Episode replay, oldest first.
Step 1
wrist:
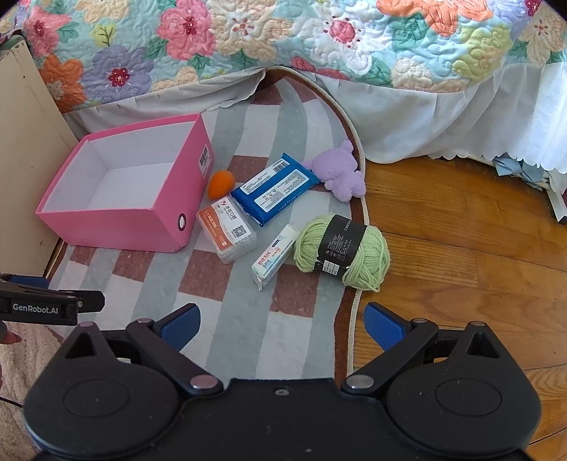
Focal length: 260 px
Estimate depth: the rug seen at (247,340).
0.316 m

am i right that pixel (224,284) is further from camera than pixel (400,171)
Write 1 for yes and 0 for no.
0

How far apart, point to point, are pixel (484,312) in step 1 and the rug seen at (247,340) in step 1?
0.352 m

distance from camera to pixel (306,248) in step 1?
0.311 m

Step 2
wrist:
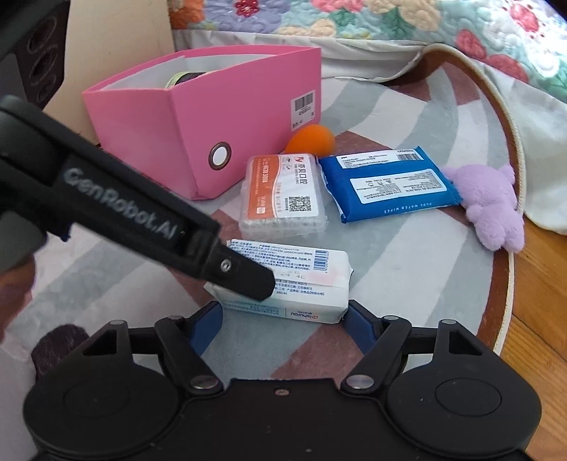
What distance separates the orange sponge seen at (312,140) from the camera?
0.243 m

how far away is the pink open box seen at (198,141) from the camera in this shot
0.187 m

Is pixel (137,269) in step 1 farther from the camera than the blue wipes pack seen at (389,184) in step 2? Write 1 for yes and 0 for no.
1

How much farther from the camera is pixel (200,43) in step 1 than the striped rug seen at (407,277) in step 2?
0.204 m

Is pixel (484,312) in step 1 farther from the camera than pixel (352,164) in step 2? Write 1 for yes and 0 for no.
1

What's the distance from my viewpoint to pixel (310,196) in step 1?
0.415 m

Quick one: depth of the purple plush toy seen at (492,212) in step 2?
0.173 m

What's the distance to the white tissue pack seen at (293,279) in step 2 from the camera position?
0.135 m

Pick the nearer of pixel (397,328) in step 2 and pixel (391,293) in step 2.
Pixel (397,328) in step 2

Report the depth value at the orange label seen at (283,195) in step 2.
0.186 m

